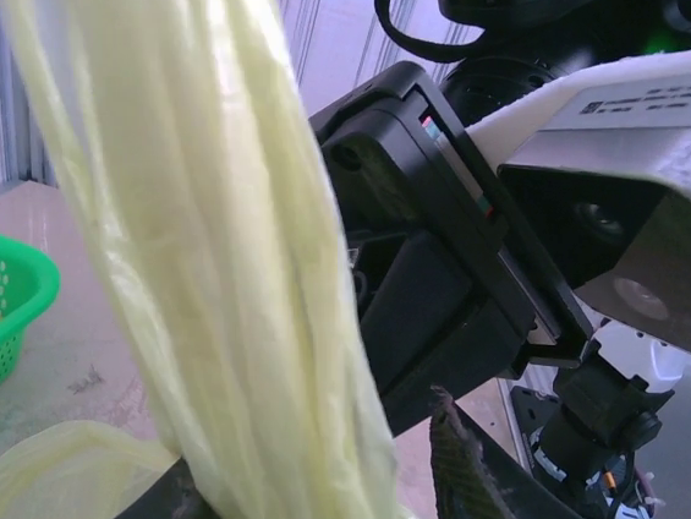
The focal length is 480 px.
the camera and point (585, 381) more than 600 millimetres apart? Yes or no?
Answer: no
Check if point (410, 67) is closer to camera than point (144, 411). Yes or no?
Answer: yes
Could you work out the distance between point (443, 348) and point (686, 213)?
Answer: About 60 millimetres.
